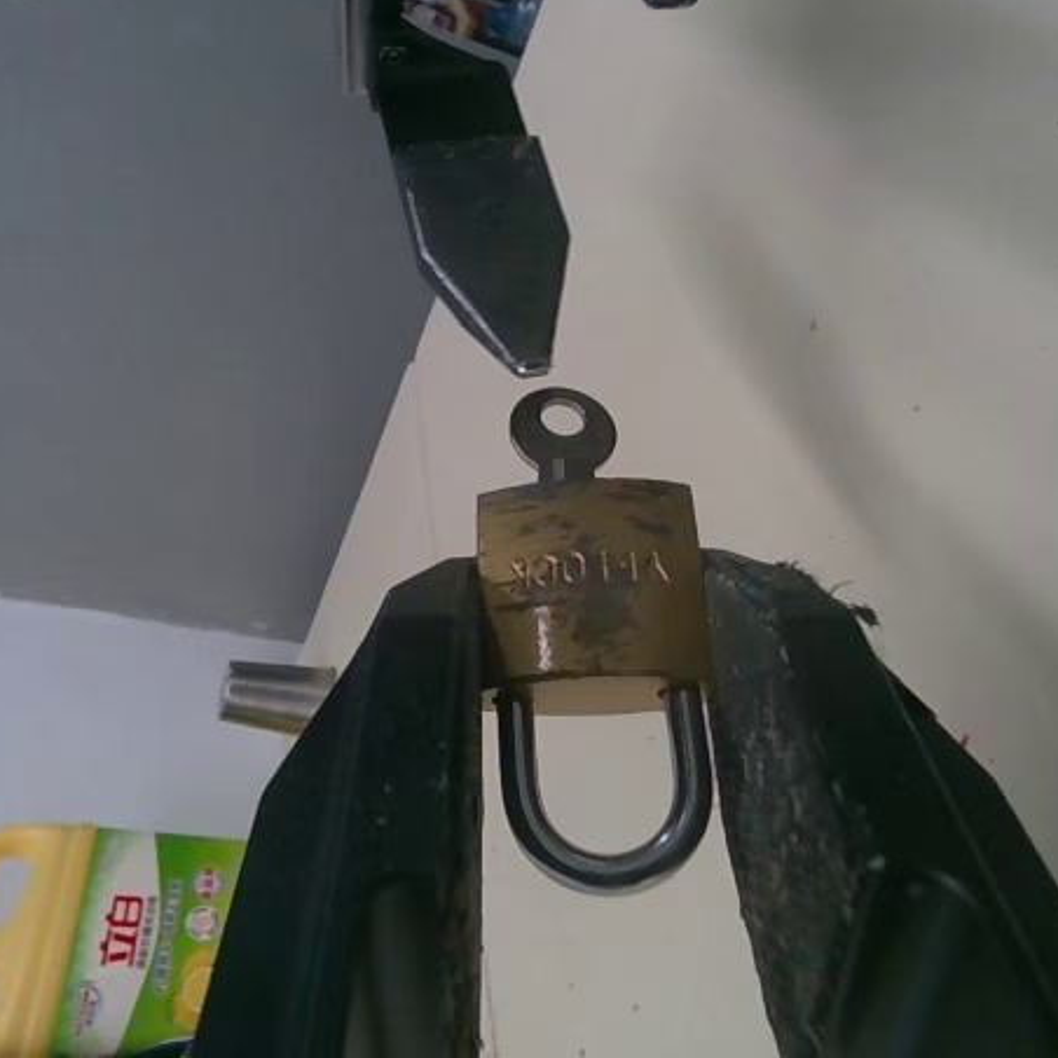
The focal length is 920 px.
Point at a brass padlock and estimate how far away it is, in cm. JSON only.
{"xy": [591, 560], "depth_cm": 9.4}
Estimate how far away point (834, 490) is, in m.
0.201
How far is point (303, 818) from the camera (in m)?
0.065
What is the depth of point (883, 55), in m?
0.212
